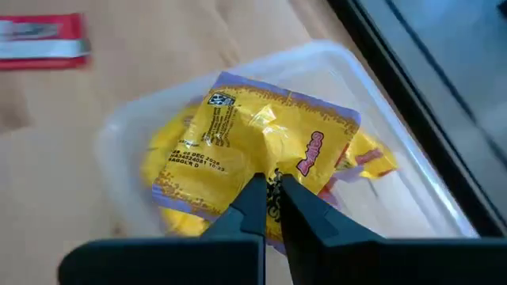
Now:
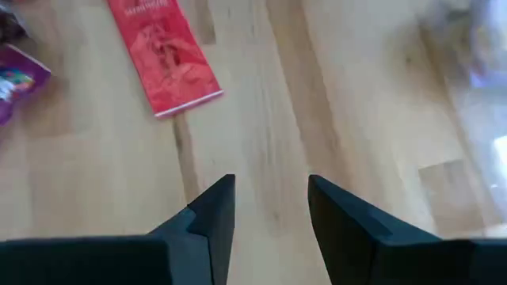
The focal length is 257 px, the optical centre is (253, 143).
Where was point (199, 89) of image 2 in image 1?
out of view
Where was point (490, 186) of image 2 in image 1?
out of view
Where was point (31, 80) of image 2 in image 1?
out of view
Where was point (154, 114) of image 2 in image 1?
out of view
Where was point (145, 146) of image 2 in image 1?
out of view
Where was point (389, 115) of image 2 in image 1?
out of view
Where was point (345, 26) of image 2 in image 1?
[11, 208]
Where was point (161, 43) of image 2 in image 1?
out of view
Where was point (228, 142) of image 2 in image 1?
out of view
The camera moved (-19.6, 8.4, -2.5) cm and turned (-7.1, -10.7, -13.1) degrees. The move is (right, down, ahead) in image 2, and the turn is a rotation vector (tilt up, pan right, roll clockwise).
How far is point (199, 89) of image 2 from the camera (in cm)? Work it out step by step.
In image 1: out of view, so can't triangulate
Estimated depth ≈ 17.8 cm
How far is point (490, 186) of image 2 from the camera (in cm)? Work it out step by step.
In image 1: out of view, so can't triangulate
Estimated depth ≈ 20.8 cm
